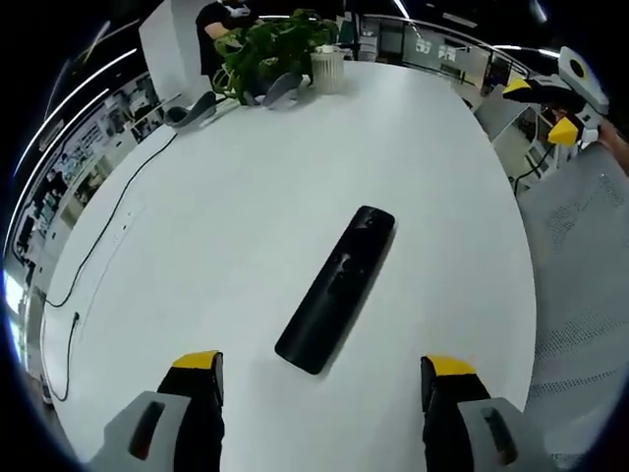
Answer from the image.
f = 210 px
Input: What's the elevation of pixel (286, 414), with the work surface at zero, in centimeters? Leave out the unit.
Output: 0.0
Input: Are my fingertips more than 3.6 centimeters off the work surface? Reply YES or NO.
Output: NO
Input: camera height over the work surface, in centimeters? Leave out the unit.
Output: 15.7
